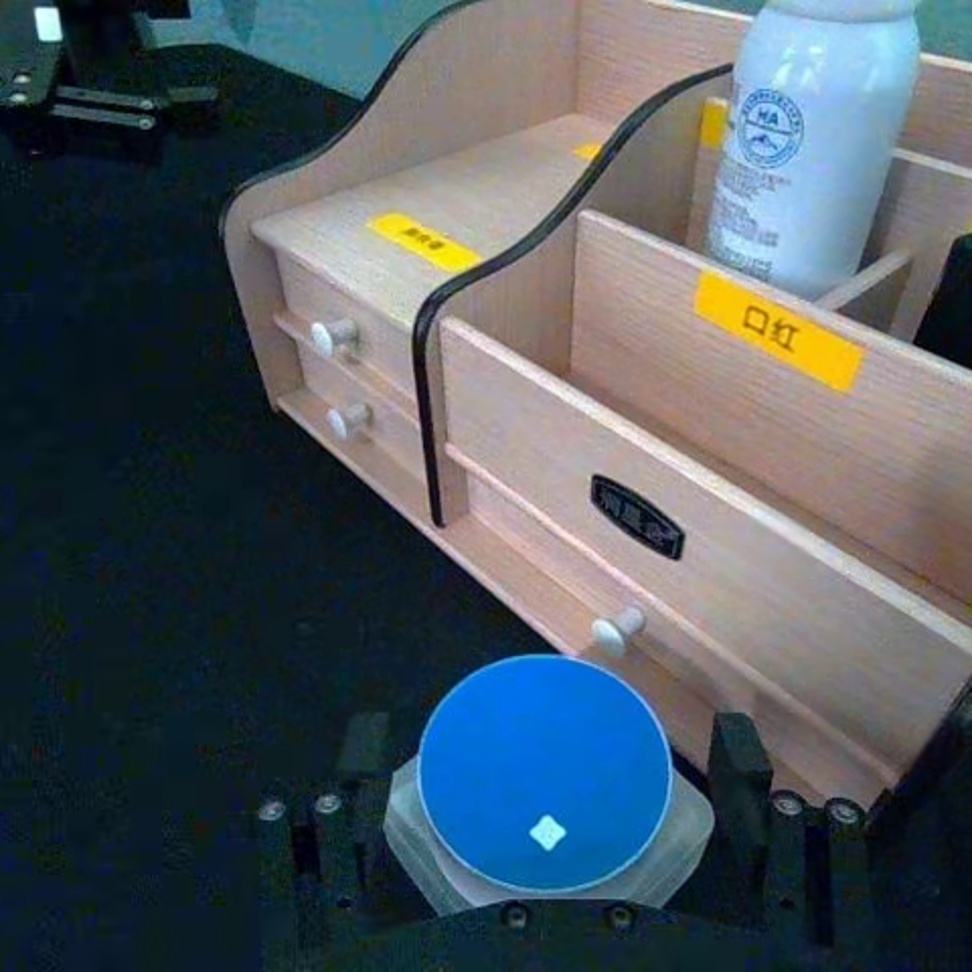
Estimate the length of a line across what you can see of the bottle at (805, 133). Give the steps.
Real size ≈ 4.2 cm
Opposite edges: (732, 112), (890, 157)
Size in pixels = sqrt((890 - 732)^2 + (157 - 112)^2) = 164 px
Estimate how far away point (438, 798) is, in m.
0.162
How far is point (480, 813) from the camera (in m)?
0.160
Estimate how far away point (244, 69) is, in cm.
70.3
